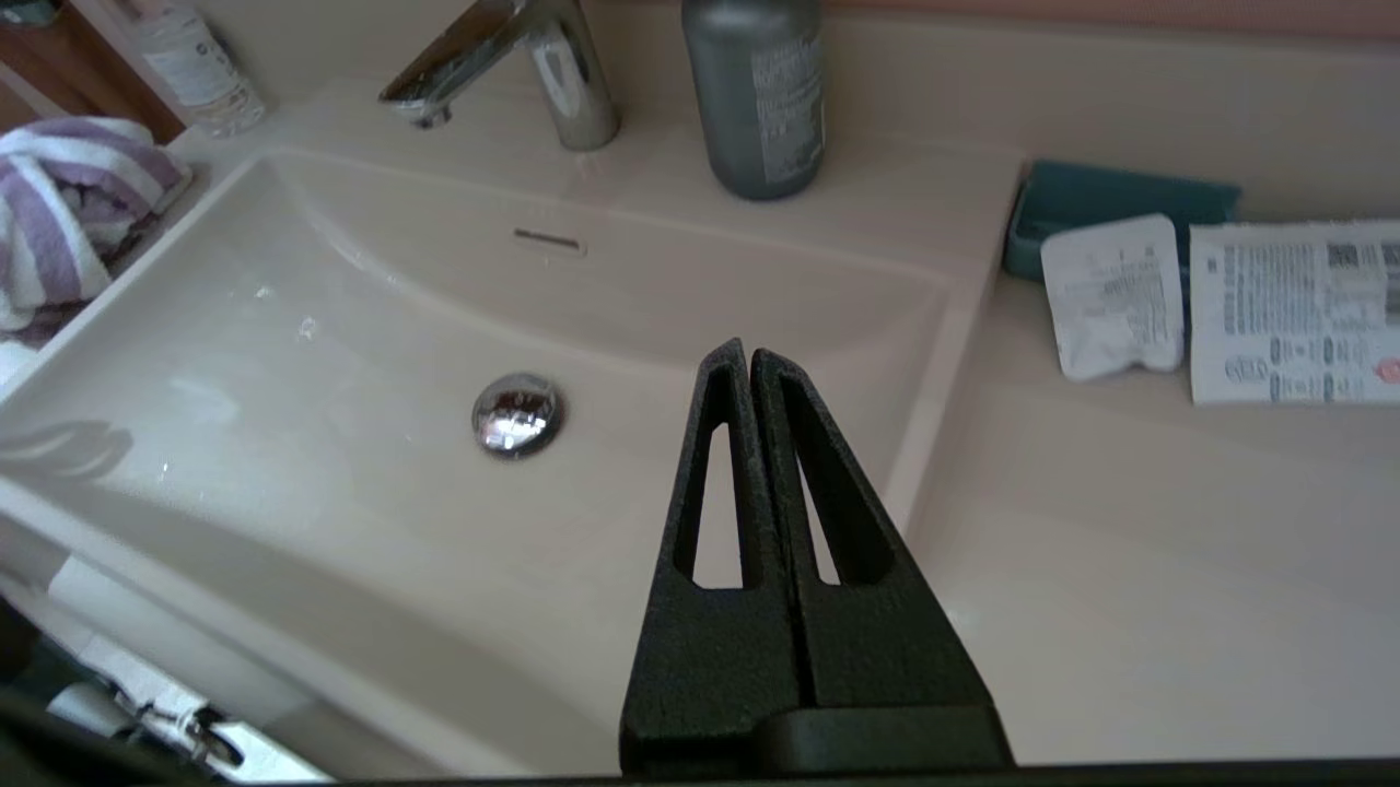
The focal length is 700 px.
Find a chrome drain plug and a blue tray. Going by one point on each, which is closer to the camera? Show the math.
Chrome drain plug: pixel (517, 413), depth ≈ 52.0 cm
Blue tray: pixel (1116, 208), depth ≈ 40.5 cm
Comparison: 40.5 < 52.0
Answer: blue tray
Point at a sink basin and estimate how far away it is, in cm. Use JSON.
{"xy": [328, 328], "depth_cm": 60.5}
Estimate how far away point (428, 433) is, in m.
0.532
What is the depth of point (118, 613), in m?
0.463
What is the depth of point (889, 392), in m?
0.395
